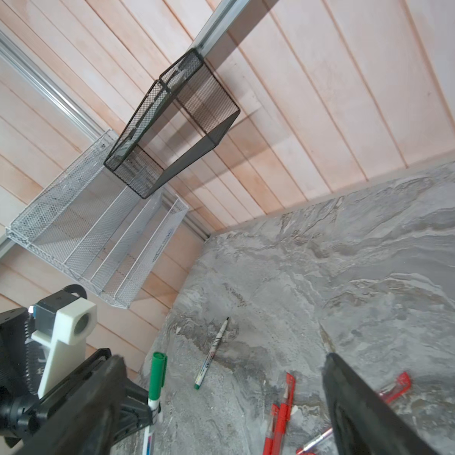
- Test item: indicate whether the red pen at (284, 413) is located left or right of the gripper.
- right
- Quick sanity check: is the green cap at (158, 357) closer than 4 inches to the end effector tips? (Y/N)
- N
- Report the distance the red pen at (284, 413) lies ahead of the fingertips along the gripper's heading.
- 5.3 inches
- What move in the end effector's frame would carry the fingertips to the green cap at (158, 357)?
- left: 2.8 inches, down: 5.7 inches and forward: 4.5 inches
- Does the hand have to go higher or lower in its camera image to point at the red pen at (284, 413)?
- down
